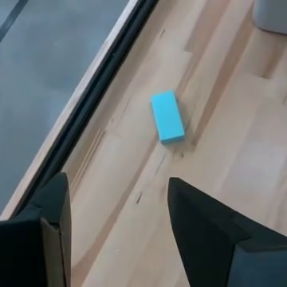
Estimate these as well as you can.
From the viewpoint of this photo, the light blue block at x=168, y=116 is 307 millimetres away.
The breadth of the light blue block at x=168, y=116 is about 31 millimetres.
